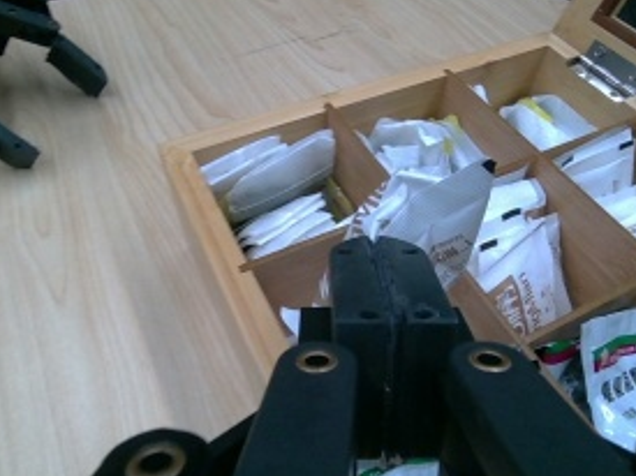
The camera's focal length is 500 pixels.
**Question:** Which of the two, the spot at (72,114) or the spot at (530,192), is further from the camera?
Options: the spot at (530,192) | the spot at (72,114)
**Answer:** the spot at (72,114)

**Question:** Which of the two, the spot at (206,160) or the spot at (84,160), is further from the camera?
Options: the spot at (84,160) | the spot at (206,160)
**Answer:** the spot at (84,160)

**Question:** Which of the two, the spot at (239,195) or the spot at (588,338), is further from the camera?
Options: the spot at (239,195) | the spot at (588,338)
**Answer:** the spot at (239,195)

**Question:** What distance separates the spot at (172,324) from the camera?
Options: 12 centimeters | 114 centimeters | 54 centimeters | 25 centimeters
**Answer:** 25 centimeters

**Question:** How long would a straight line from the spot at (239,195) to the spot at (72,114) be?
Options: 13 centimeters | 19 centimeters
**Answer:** 19 centimeters

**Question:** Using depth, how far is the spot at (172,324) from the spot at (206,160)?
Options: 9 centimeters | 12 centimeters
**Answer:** 9 centimeters

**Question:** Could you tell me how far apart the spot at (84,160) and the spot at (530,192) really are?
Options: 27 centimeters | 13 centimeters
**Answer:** 27 centimeters

